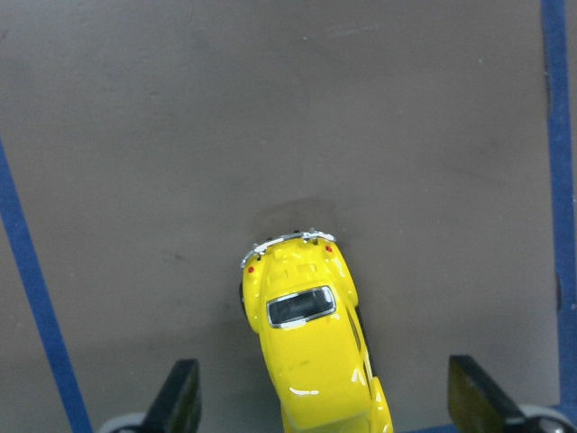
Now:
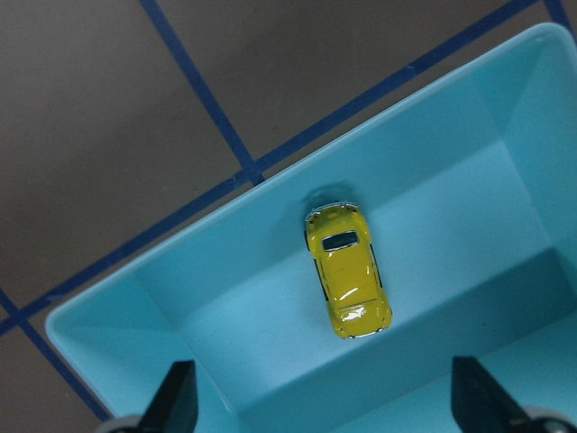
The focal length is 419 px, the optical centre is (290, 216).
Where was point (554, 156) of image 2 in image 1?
out of view
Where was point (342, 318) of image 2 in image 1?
out of view
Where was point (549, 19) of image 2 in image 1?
out of view
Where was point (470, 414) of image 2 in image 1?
on the gripper
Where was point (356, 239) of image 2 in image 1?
moved
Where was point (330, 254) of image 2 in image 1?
moved
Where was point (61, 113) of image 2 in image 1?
out of view
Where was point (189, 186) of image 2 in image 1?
out of view
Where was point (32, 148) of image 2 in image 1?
out of view
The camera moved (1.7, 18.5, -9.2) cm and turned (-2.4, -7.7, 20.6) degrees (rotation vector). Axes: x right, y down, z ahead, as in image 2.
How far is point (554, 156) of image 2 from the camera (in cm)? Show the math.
Same point in image 1: out of view, so can't triangulate
Depth ≈ 26.8 cm
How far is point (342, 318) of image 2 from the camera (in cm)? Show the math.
Same point in image 1: out of view, so can't triangulate
Depth ≈ 30.8 cm
